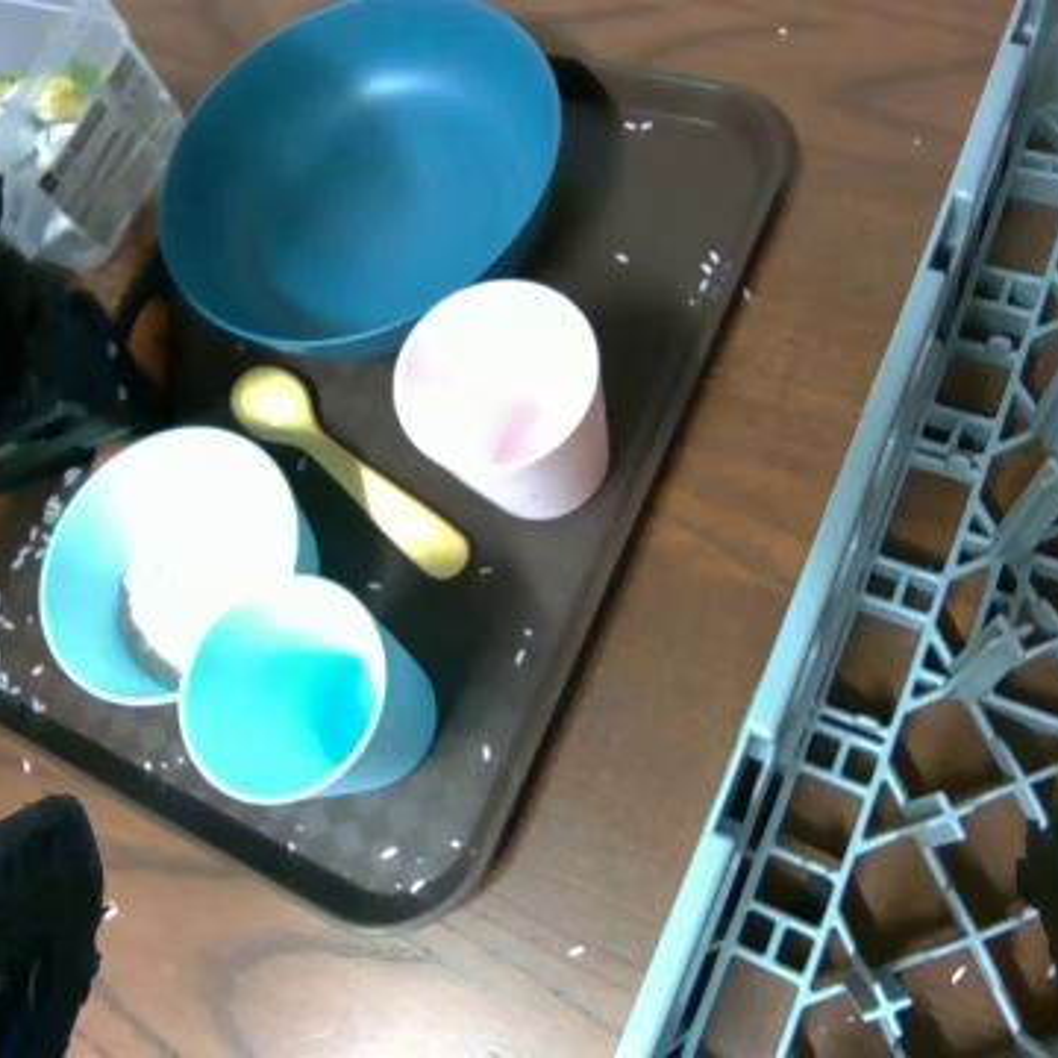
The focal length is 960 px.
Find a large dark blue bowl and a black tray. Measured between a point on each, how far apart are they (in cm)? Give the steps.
Large dark blue bowl: pixel (360, 174), depth: about 50.0 cm
Black tray: pixel (680, 142), depth: about 46.3 cm
Gap in the image plane: about 16.3 cm
Depth gap = 50.0 - 46.3 = 3.7 cm
Distance = sqrt(gap in the image plane^2 + depth gap^2) = sqrt(16.3^2 + 3.7^2) = 16.7 cm
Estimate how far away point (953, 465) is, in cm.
36.9
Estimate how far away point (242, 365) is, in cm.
47.7
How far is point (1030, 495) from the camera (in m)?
0.30
